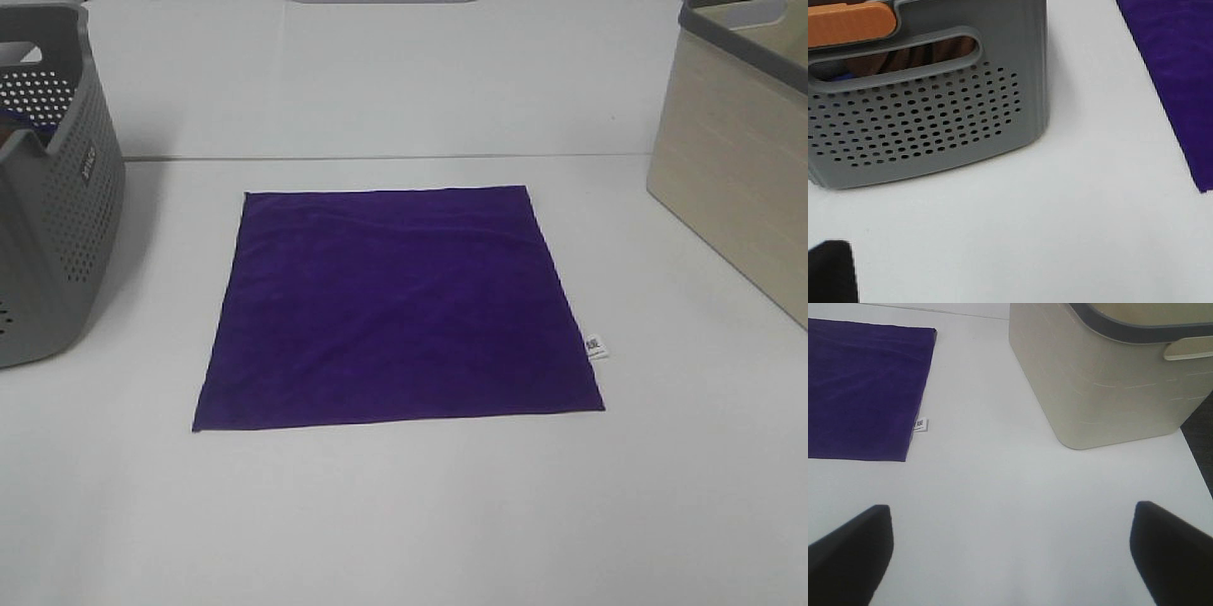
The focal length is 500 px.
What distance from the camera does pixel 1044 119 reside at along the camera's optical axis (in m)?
0.47

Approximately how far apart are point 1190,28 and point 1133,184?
0.24 metres

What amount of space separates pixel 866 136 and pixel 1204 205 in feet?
0.94

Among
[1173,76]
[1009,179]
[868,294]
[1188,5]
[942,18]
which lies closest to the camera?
[942,18]

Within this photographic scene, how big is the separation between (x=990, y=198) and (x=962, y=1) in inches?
7.26

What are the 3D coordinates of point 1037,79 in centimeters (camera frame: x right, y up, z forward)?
(2.3, 6.1, 42.0)

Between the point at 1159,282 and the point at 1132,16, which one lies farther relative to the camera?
the point at 1132,16

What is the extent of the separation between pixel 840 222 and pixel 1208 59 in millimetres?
407

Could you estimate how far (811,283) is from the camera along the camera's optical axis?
10.4 cm

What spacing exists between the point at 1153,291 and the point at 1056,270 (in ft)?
0.25

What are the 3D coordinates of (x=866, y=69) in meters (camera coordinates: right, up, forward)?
(-0.104, 0.060, 0.377)

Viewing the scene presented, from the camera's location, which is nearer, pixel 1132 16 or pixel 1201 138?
pixel 1201 138

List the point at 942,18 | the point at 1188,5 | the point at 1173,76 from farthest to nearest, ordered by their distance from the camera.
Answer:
the point at 1188,5 → the point at 1173,76 → the point at 942,18

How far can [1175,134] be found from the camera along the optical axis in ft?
1.55

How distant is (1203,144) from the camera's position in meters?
0.46

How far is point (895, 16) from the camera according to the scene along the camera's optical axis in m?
0.32

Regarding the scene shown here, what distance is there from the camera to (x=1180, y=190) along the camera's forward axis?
0.43 meters

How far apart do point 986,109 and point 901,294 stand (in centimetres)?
16.0

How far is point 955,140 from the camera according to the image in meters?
0.44

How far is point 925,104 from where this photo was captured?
0.40 m

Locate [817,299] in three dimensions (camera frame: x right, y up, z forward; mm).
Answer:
(-38, -30, 106)

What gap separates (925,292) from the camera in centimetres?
39.9

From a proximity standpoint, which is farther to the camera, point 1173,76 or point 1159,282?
point 1173,76
